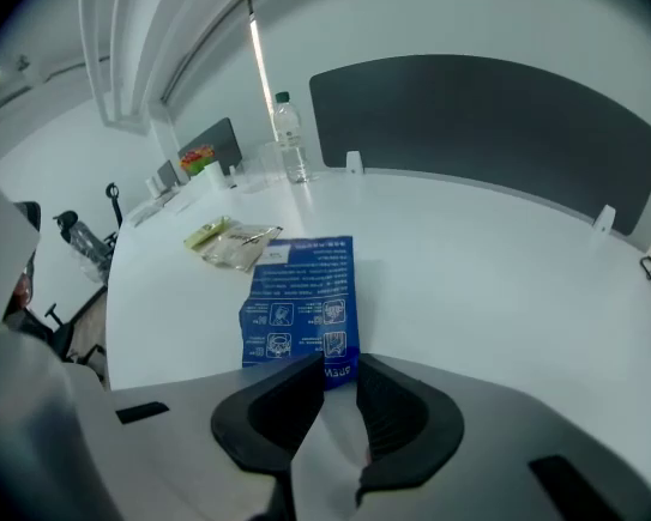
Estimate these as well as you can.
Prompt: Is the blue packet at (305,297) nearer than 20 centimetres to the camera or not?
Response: Yes

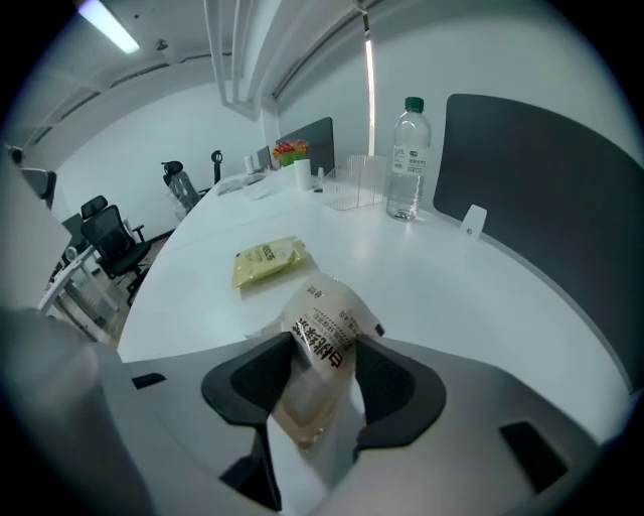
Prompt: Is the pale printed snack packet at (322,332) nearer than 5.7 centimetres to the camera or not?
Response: No

